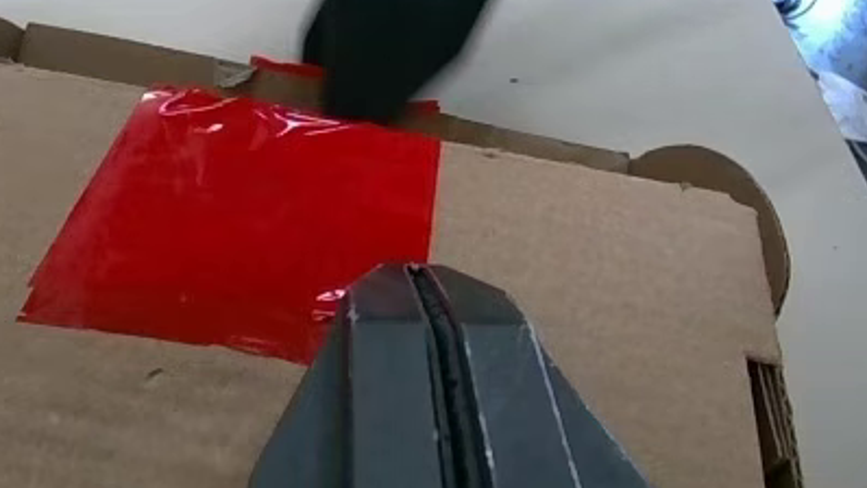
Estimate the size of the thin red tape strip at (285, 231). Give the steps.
Physical size: about 4.7 cm
Endpoints: (79, 201), (428, 252)
Apparent size = sqrt((428 - 79)^2 + (252 - 201)^2) = 353 px
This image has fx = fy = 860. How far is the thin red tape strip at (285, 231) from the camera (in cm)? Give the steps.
Distance from the camera = focal length * physical size / apparent size = 860 * 4.7 / 353 = 11.5 cm
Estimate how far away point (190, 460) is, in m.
0.09
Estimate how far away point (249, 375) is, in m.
0.10
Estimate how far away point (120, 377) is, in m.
0.10
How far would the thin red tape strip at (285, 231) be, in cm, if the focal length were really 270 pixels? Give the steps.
Distance from the camera = focal length * physical size / apparent size = 270 * 4.7 / 353 = 3.6 cm
